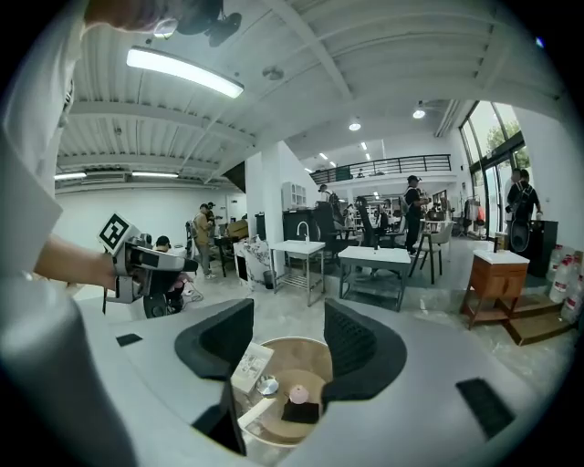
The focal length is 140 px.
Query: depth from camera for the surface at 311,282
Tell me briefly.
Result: The surface at 311,282 is at a depth of 2.15 metres.
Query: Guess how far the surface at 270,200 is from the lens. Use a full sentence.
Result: The surface at 270,200 appears at a camera distance of 2.38 metres.
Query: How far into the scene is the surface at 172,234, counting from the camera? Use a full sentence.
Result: The distance from the camera to the surface at 172,234 is 3.83 metres.
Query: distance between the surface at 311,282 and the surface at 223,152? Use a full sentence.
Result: The vector from the surface at 311,282 to the surface at 223,152 has a length of 3.61 metres.
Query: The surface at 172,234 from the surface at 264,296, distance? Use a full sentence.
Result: Taking depth into account, the surface at 172,234 and the surface at 264,296 are 4.04 metres apart.
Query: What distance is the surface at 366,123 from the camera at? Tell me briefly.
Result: The depth of the surface at 366,123 is 4.74 metres.
